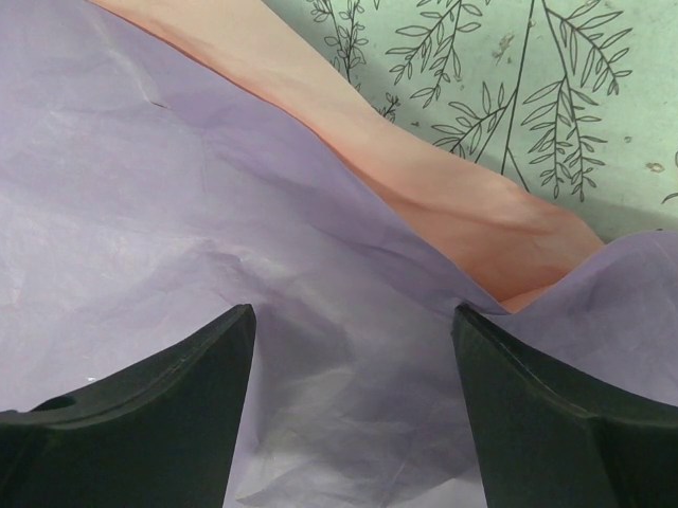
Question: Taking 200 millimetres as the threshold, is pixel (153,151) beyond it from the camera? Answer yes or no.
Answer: No

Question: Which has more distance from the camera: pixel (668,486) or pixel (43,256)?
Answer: Looks like pixel (43,256).

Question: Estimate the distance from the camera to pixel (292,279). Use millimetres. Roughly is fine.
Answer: I'd estimate 158 millimetres.

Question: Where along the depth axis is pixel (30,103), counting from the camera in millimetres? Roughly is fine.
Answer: It's roughly 157 millimetres from the lens.

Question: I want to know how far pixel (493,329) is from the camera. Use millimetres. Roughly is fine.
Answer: It's about 120 millimetres away.

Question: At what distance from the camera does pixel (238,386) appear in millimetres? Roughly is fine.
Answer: Its depth is about 131 millimetres.

